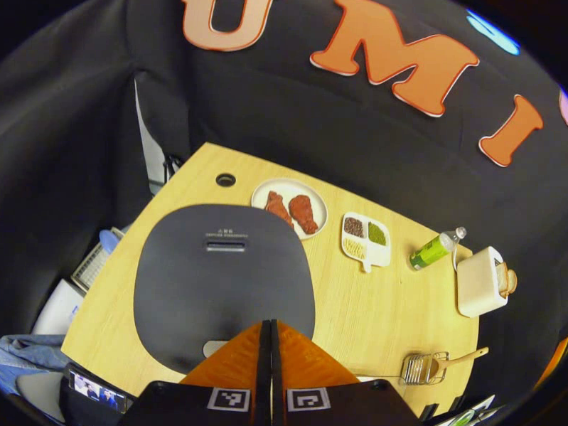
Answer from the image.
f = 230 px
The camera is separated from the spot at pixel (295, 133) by 641 mm.
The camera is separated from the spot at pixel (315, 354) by 94 mm.
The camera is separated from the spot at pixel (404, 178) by 643 mm.
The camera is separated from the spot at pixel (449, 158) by 528 mm.
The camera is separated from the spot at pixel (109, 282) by 341 mm.
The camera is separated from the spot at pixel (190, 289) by 236 mm.
